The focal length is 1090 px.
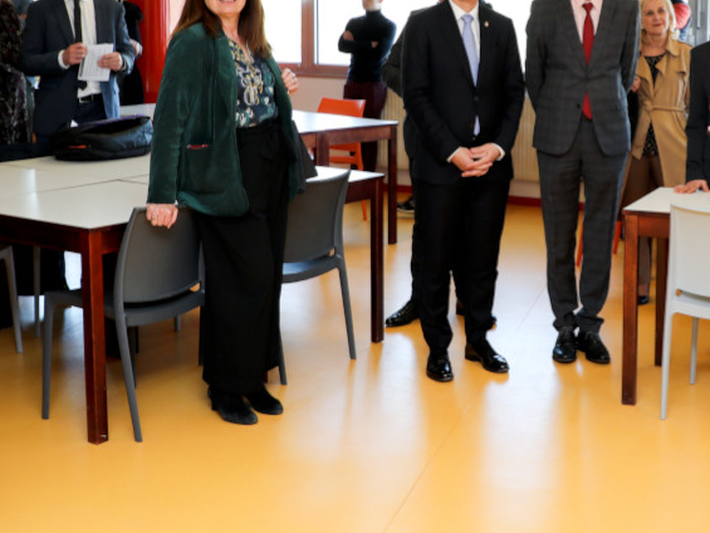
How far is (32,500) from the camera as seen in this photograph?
362 cm

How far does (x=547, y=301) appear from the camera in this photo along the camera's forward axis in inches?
224

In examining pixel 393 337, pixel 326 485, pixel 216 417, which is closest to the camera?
pixel 326 485

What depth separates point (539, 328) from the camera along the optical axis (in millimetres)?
5182

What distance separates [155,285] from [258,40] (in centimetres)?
94

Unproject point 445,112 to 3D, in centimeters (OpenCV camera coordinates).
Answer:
(37, -63, 441)

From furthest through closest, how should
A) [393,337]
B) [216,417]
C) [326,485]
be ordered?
[393,337]
[216,417]
[326,485]

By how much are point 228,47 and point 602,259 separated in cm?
181

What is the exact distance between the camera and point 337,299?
580 cm

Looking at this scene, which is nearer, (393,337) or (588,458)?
(588,458)

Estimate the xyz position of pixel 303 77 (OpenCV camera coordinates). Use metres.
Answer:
(-0.43, -1.64, 9.50)

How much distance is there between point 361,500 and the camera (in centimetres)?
347

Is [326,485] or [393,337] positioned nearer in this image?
[326,485]

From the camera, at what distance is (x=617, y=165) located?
4.42 m

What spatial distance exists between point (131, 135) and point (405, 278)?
6.01ft

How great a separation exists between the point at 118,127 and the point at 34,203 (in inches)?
45.2

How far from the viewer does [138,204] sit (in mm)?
3993

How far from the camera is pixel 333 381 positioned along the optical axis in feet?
15.0

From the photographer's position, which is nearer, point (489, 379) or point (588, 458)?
point (588, 458)

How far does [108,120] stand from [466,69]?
2.15 metres

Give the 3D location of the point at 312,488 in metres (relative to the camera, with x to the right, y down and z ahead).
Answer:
(-0.12, 0.68, 3.58)

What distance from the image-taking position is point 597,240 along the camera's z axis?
4.55 meters

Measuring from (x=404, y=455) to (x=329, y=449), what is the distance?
26cm
